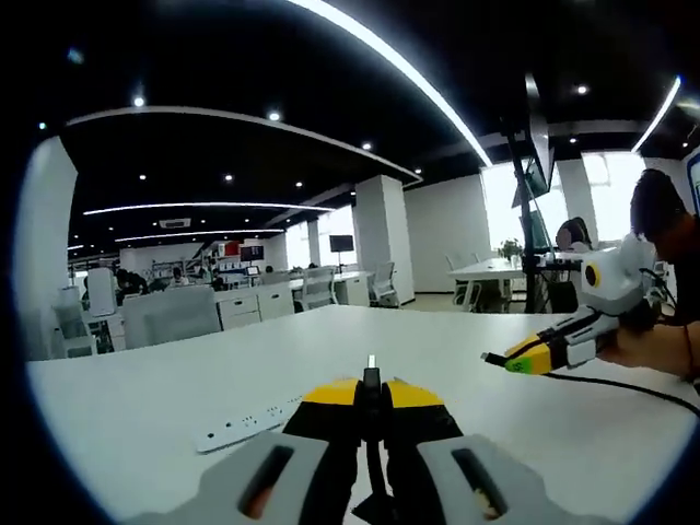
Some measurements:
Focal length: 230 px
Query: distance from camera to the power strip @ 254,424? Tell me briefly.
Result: Looks like 0.22 m.
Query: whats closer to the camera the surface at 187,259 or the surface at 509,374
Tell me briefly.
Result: Closer: the surface at 509,374
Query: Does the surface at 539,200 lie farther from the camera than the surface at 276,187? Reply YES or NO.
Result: NO
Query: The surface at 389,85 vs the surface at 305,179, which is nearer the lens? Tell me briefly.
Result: the surface at 389,85
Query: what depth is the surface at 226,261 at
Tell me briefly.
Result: About 5.04 m from the camera.
